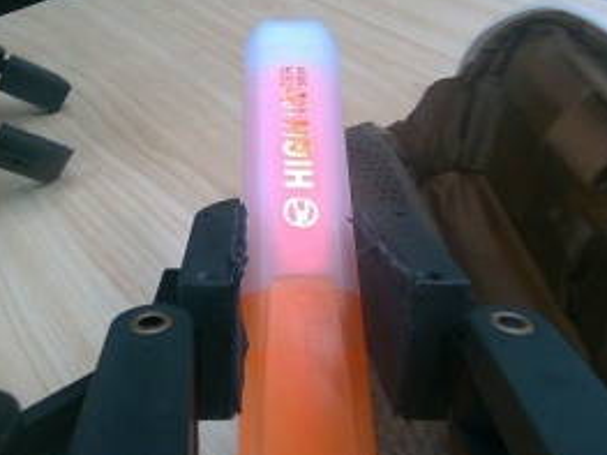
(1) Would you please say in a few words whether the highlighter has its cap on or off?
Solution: Its cap is on.
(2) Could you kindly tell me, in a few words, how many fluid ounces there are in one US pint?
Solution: 16 US fluid ounces
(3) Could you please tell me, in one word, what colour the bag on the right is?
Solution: Brown
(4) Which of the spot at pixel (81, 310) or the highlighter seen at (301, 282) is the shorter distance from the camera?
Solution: The highlighter seen at (301, 282)
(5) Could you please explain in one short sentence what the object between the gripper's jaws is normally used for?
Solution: It is used for marking important text so that it stands out.
